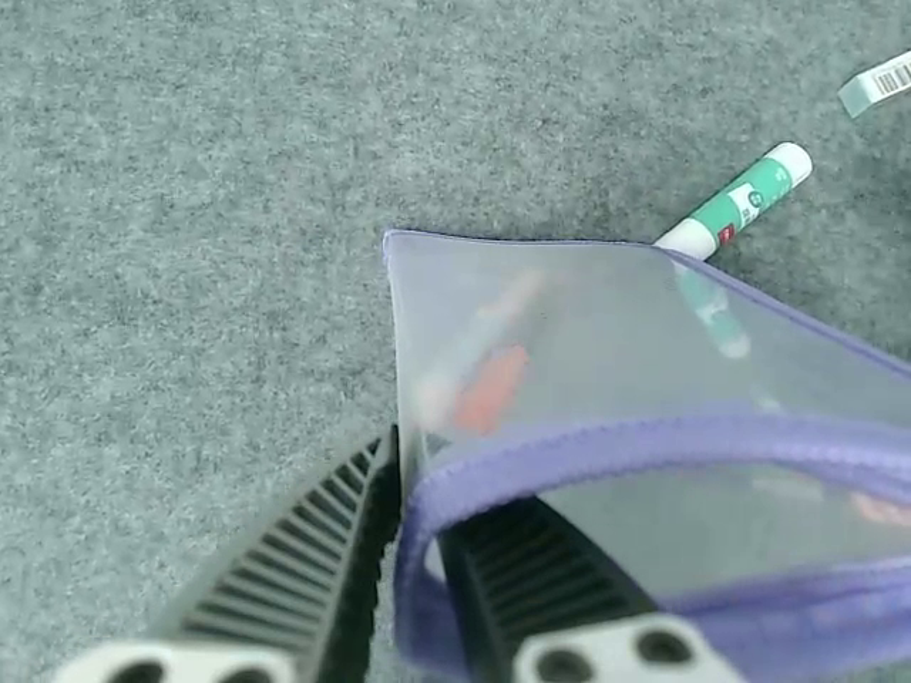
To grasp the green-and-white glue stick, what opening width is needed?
0.019 meters.
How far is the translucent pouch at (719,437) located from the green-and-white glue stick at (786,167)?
0.240 meters.
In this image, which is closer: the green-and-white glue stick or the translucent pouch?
The translucent pouch.
